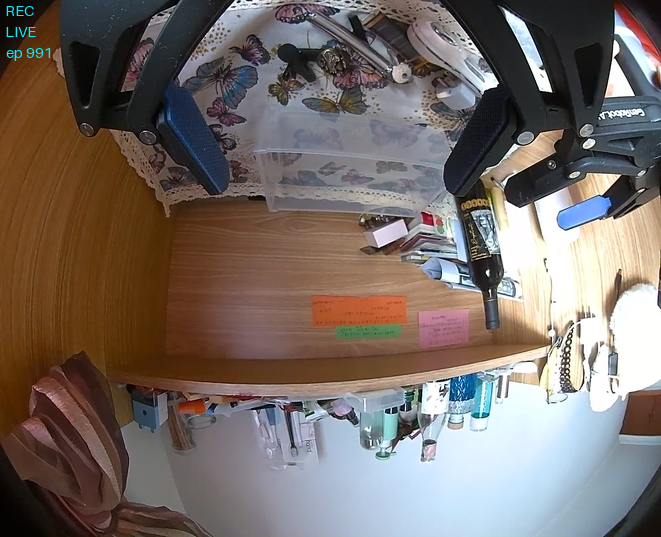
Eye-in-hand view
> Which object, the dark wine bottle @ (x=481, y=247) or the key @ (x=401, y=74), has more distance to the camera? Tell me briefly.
Looks like the dark wine bottle.
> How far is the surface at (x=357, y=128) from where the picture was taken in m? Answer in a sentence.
It's roughly 0.284 meters from the lens.
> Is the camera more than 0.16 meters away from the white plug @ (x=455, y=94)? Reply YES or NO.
YES.
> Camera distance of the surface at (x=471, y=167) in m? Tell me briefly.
Around 0.079 meters.
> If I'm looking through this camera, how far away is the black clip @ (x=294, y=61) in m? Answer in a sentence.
I'd say 0.194 meters.
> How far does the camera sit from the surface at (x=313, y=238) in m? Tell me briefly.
Depth: 0.543 meters.
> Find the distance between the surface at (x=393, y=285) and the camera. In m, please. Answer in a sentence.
I'd say 0.553 meters.
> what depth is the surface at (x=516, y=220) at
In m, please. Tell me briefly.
Around 0.453 meters.
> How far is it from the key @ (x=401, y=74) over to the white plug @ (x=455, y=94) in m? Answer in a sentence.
It comes to 0.066 meters.
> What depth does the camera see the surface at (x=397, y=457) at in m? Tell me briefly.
Estimated at 0.470 meters.
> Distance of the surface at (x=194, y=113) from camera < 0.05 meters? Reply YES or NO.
NO.
